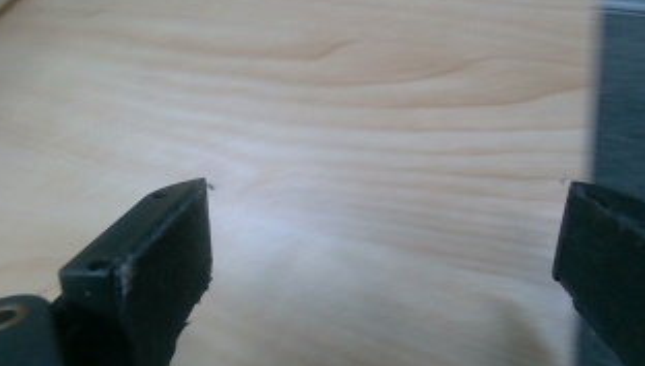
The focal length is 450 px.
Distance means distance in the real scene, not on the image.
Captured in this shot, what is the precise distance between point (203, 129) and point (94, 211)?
0.047 m

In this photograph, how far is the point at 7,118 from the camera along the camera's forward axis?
0.630ft

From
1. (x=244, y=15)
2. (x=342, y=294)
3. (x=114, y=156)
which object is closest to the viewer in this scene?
(x=342, y=294)

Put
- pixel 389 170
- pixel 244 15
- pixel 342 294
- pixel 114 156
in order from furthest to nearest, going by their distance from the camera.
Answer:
pixel 244 15 → pixel 114 156 → pixel 389 170 → pixel 342 294

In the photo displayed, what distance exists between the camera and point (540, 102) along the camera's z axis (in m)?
0.152

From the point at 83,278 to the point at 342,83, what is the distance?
0.416 feet

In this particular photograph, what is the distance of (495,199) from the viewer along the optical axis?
0.437 feet

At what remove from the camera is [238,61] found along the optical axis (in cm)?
19.0

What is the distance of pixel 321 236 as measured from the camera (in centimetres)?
13.6

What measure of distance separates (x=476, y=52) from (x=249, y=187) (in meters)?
0.100

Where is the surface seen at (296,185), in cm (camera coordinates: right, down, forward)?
(-0.8, 0.1, 14.8)

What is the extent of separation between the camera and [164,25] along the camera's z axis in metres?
0.214

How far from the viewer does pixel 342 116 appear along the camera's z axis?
0.162 metres

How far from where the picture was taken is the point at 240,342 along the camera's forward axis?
0.398 ft

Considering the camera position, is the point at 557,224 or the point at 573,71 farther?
the point at 573,71

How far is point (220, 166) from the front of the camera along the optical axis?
15.8 centimetres

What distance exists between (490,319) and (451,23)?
122 millimetres

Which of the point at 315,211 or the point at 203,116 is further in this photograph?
the point at 203,116

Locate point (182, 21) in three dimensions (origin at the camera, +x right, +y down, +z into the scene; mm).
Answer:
(-65, -76, 213)

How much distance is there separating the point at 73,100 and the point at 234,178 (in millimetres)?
91

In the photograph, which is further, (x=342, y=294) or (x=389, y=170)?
(x=389, y=170)

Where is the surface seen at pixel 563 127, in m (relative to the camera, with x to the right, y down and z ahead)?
(0.079, -0.018, 0.144)

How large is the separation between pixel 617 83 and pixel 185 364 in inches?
48.35
